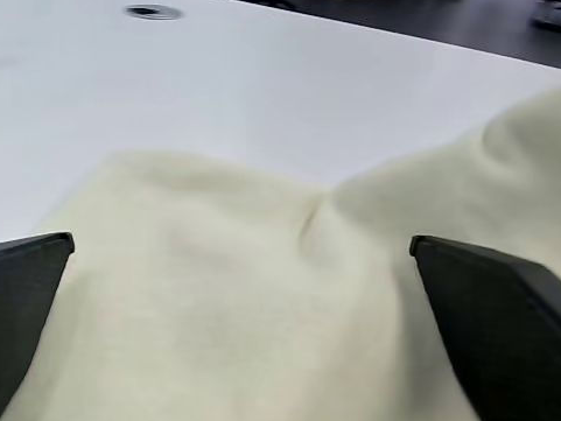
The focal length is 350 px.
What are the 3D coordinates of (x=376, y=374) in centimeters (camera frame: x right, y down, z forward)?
(2.3, 3.9, 8.6)

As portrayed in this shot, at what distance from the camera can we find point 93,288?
0.093m

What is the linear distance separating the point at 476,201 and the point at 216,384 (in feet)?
0.325

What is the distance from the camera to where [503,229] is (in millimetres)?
118

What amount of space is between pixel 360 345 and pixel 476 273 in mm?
32

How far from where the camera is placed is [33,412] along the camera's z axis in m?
0.070

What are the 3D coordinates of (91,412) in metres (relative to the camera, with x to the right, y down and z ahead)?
(-0.040, 0.043, 0.071)

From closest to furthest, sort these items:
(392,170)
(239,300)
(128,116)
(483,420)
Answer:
(483,420) < (239,300) < (392,170) < (128,116)

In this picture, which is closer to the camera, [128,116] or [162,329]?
[162,329]

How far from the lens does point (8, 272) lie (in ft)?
0.216

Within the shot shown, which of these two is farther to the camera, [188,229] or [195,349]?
[188,229]

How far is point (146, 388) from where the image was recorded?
75mm

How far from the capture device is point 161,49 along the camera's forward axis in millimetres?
297

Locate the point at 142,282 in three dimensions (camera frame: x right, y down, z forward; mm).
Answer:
(-40, 21, 98)

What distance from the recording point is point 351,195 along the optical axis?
131 millimetres

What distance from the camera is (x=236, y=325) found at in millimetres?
89

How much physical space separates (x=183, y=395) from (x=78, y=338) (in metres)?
0.031

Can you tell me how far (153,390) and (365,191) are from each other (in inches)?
3.63

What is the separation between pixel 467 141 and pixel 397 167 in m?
0.026

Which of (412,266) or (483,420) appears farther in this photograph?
(412,266)

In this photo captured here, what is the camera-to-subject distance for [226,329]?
88 millimetres

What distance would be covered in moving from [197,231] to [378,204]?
0.206 feet

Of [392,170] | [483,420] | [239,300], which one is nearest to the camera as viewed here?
[483,420]
